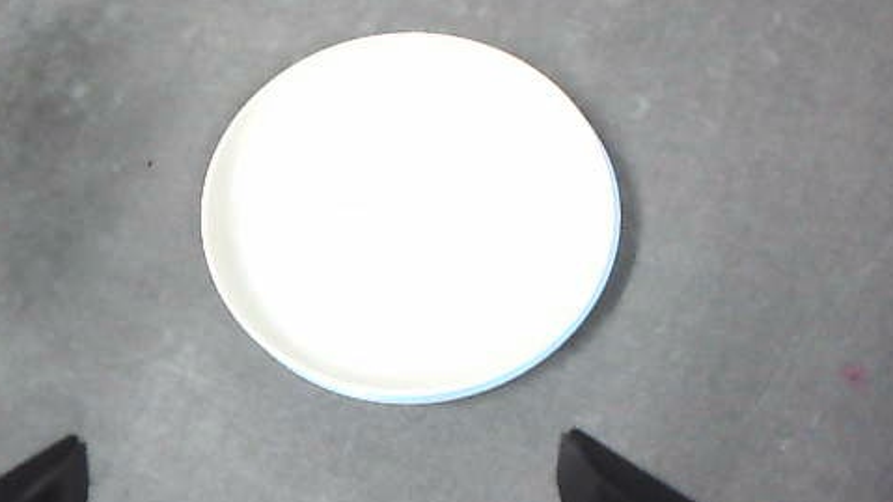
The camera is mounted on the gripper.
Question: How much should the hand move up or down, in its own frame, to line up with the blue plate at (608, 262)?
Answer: Down by 7.2 cm

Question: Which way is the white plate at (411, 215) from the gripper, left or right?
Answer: Right

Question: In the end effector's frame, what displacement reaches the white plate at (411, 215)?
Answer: Right by 4.7 cm / down by 6.7 cm / forward by 31.8 cm

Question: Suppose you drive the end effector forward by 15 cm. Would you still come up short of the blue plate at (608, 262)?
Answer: Yes

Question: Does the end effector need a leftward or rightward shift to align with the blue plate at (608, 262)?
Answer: Right

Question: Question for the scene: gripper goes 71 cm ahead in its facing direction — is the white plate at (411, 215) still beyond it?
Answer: No

